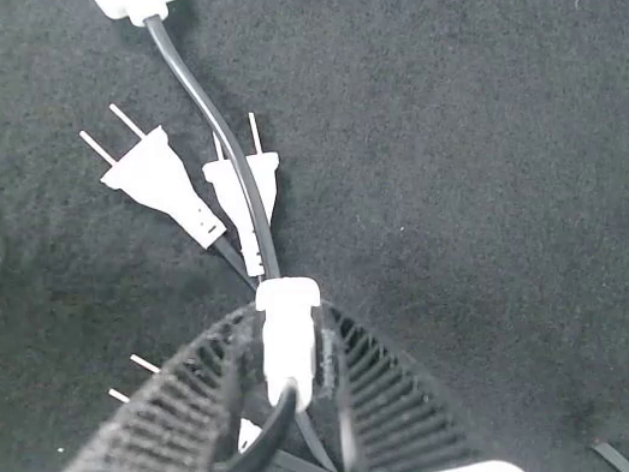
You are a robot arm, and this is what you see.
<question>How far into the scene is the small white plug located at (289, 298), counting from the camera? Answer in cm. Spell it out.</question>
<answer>thirteen centimetres</answer>
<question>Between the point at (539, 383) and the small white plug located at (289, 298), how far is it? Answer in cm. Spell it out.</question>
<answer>eleven centimetres</answer>
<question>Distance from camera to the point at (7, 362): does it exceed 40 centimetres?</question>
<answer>nope</answer>
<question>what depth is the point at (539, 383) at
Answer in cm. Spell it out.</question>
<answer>nineteen centimetres</answer>
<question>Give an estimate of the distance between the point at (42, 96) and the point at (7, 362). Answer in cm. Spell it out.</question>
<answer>nine centimetres</answer>
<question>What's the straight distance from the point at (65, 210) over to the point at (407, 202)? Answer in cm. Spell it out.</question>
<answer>eleven centimetres</answer>
